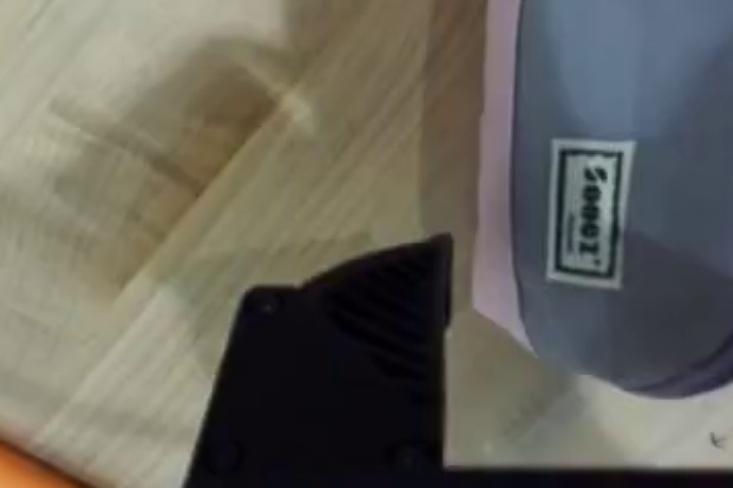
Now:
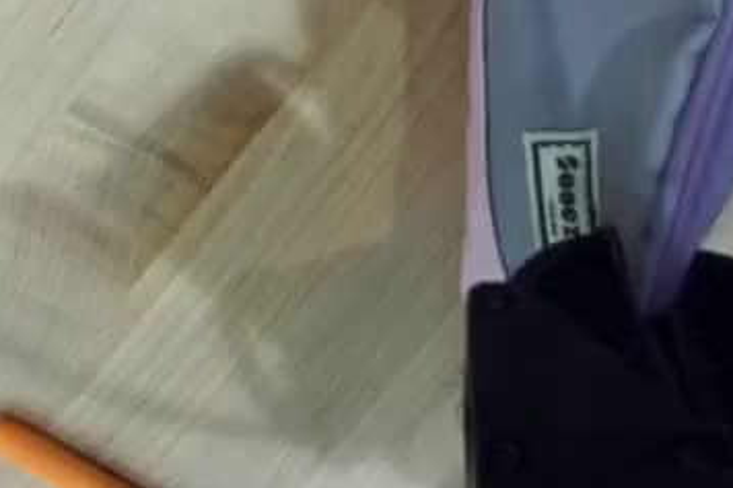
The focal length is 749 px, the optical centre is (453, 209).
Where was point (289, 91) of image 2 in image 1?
[284, 89]
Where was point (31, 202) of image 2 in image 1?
[7, 207]
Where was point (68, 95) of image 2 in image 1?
[49, 92]
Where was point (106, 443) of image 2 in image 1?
[86, 462]
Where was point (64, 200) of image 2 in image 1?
[43, 205]
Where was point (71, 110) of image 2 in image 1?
[51, 108]
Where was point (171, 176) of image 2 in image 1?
[159, 179]
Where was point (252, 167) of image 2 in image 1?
[246, 171]
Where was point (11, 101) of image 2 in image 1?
out of view
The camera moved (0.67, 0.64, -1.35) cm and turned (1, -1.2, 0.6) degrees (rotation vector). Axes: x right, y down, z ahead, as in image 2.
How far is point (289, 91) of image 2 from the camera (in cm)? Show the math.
Same point in image 1: (284, 89)
Lens distortion: small
Without the rotation = (284, 89) rotated by (-1, 1.2, -0.6) degrees = (300, 105)
Parallax in y = 105 - 91 = 14 px
Pixels from centre = 105 - 209 = -104 px
Depth = (focal length * move down - pixels from centre * move ahead) / parallax = (749 * 0.64 - (-104) * (-1.35)) / 14 = (479.36 - 140.4) / 14 = 338.96 / 14 = 24.2 cm
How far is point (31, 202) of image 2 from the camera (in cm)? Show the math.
Same point in image 1: (7, 207)
Lens distortion: small
Without the rotation = (7, 207) rotated by (-1, 1.2, -0.6) degrees = (28, 225)
Parallax in y = 225 - 202 = 23 px
Pixels from centre = 225 - 209 = 16 px
Depth = (focal length * move down - pixels from centre * move ahead) / parallax = (749 * 0.64 - 16 * (-1.35)) / 23 = (479.36 - (-21.6)) / 23 = 500.96 / 23 = 21.8 cm
